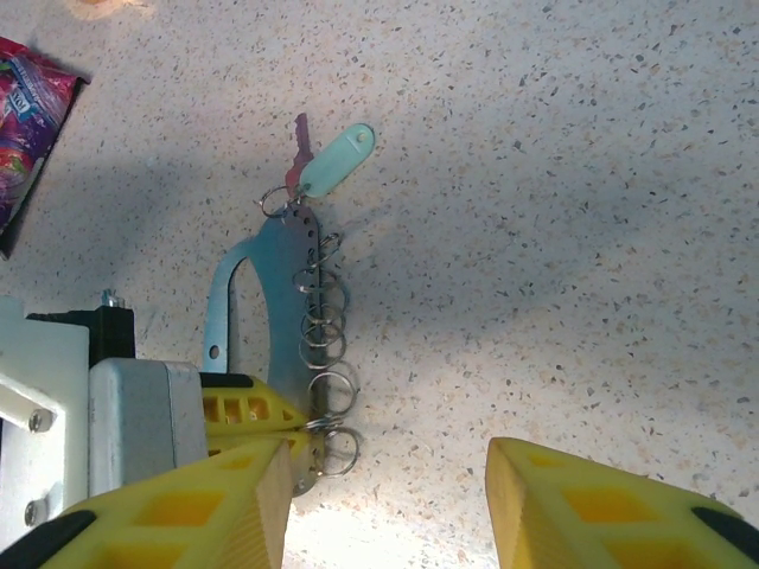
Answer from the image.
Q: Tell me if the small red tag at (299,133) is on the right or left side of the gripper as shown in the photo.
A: Left.
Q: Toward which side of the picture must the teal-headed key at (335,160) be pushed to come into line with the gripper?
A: Right.
